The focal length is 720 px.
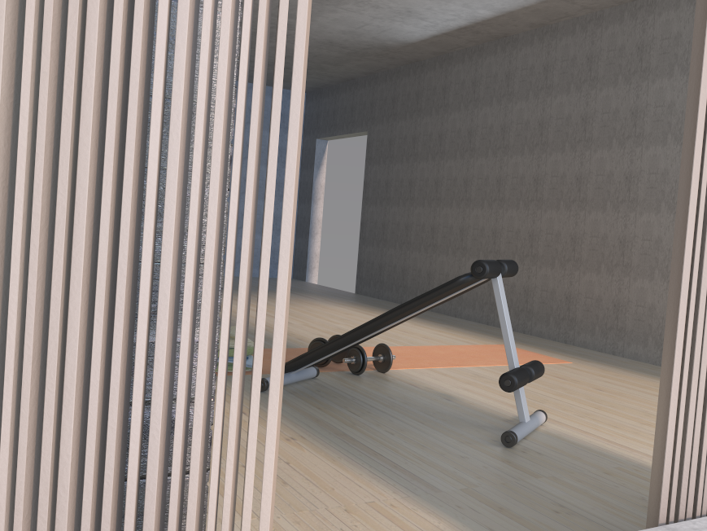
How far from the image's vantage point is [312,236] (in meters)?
10.4

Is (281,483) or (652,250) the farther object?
(652,250)

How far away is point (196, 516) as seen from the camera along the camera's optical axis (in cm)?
106

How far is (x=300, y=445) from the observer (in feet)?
9.07

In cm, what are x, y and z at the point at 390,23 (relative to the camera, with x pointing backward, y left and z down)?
(-673, -34, -227)

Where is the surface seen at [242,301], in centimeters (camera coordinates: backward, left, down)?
(-106, 16, 5)

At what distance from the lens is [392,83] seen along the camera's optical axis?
8.61 m

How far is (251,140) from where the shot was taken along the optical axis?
1046 millimetres

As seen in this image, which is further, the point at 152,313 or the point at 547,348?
the point at 547,348

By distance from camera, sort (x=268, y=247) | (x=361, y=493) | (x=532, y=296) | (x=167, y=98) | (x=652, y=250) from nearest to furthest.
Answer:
1. (x=268, y=247)
2. (x=167, y=98)
3. (x=361, y=493)
4. (x=652, y=250)
5. (x=532, y=296)

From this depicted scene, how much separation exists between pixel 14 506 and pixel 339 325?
5201 millimetres

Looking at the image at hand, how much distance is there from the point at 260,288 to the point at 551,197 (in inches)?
220

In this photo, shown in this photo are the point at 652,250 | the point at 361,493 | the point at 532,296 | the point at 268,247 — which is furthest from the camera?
the point at 532,296

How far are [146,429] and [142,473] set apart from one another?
94 mm

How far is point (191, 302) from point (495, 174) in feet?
20.4

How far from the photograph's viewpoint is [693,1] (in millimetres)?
5175

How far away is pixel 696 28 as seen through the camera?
62.1 inches

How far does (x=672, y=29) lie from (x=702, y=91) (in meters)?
4.32

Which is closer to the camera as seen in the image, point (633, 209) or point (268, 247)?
point (268, 247)

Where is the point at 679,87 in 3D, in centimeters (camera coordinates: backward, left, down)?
(-525, -237, -129)

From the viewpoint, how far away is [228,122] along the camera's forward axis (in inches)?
41.6

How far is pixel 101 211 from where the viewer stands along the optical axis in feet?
3.12

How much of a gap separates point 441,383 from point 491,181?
335 cm
